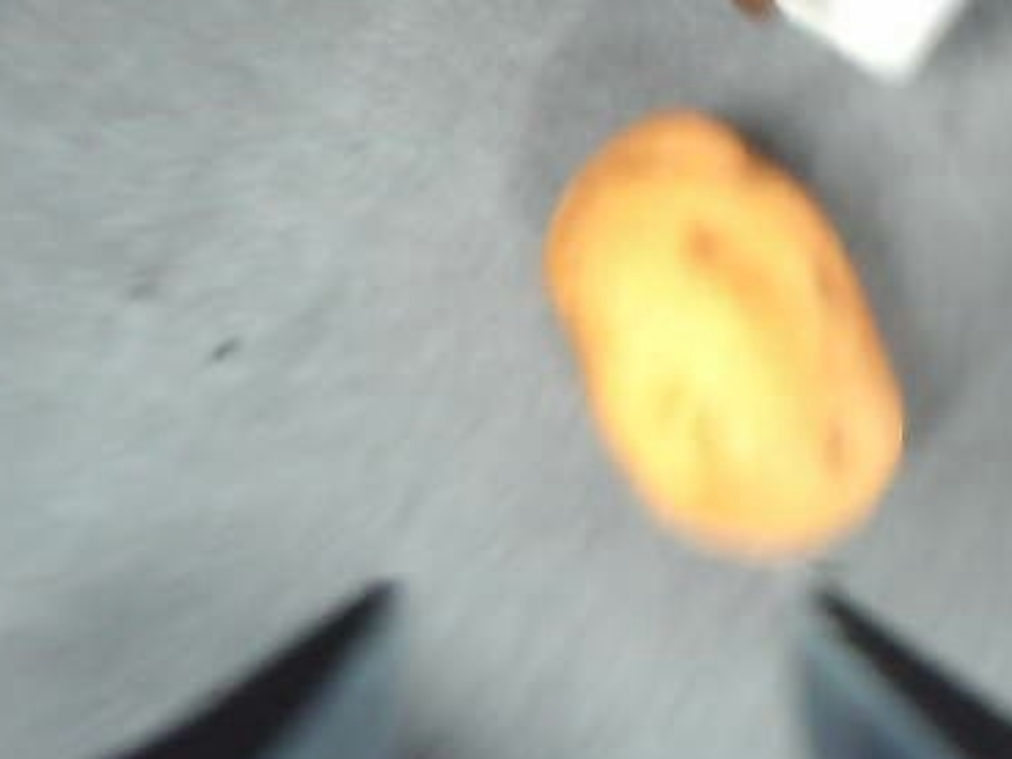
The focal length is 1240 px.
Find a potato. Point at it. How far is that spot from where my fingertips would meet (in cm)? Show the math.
Where the fingertips would meet: at (606, 609), depth ≈ 13.4 cm
Potato: at (705, 290), depth ≈ 24.6 cm
Ahead = object depth - fingertip depth = 24.6 - 13.4 = 11.2 cm
Right of the fingertips ≈ 2.0 cm
Down from the fingertips ≈ -4.2 cm
Straight-line distance = √(ahead² + right² + down²) = √(11.2² + 2.0² + (-4.2)²) = 12.1 cm
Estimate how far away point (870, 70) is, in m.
0.303
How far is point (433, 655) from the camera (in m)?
0.286
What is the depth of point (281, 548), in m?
0.288
